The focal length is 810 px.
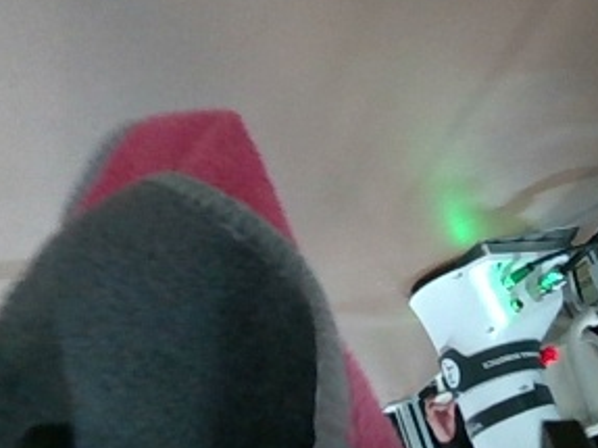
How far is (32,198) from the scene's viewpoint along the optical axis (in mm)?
628

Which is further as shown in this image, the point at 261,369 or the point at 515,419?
the point at 515,419

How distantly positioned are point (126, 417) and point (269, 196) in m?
0.058

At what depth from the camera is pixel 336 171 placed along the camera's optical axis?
0.721 metres

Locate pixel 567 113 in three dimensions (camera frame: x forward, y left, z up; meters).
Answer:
(0.745, -0.256, 0.105)

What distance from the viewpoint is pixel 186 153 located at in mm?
193

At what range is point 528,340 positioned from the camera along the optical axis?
3.432 ft

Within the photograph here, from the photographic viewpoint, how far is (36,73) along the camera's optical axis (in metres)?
0.504

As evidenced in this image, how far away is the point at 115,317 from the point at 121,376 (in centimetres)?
1.1

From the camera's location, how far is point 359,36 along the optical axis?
55.4 centimetres

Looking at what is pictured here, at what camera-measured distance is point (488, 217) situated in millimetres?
921

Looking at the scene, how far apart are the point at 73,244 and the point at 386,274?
834 mm

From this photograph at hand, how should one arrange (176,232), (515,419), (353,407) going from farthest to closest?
(515,419) → (176,232) → (353,407)

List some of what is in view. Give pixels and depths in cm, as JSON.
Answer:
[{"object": "cloth", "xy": [192, 344], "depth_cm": 16.2}]

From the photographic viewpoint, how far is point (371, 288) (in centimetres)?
101.8

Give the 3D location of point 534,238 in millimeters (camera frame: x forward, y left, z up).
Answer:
(1028, -304, -18)

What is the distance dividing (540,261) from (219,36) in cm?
66.5

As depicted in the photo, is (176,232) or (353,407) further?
(176,232)
